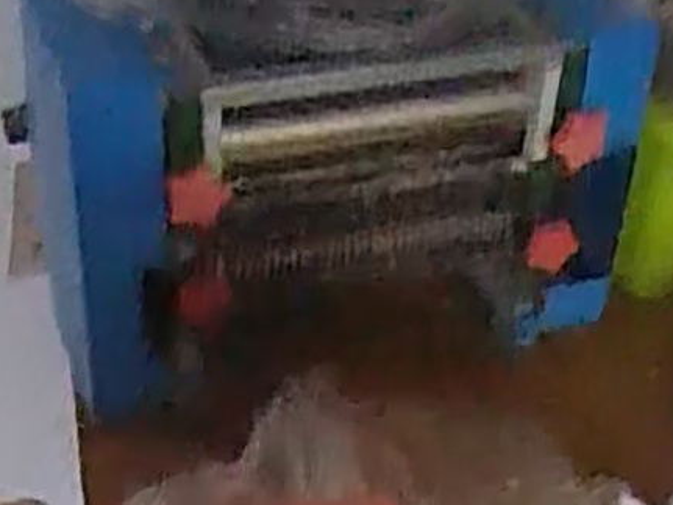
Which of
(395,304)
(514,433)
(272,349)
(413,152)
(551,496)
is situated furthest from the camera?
(514,433)

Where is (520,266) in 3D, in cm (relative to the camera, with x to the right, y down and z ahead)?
(12.4, 0.9, 81.0)

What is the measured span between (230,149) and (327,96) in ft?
0.231

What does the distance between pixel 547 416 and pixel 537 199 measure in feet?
1.125

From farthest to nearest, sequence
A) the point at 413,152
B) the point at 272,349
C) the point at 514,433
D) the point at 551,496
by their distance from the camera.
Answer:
the point at 514,433, the point at 272,349, the point at 413,152, the point at 551,496

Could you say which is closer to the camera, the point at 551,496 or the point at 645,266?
the point at 551,496

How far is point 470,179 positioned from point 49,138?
0.299 metres

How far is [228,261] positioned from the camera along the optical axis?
2.530ft

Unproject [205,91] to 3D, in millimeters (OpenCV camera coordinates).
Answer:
(-74, -91, 693)

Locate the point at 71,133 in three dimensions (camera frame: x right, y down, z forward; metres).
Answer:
(-0.177, -0.079, 0.820)

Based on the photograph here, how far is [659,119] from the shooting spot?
863mm

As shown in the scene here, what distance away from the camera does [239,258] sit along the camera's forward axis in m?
0.769

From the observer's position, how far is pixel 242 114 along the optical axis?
0.709m

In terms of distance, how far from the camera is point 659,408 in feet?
3.420

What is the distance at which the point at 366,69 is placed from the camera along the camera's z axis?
701 mm

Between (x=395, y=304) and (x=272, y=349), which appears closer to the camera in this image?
(x=395, y=304)

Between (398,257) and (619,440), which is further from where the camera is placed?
(619,440)

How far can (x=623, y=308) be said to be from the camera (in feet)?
3.232

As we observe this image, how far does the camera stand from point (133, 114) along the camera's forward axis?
75.5 centimetres

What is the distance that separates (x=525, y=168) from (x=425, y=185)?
2.55 inches

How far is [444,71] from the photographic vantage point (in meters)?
0.705

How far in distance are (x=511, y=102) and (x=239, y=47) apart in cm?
16.8

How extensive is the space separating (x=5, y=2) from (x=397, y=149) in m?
0.261
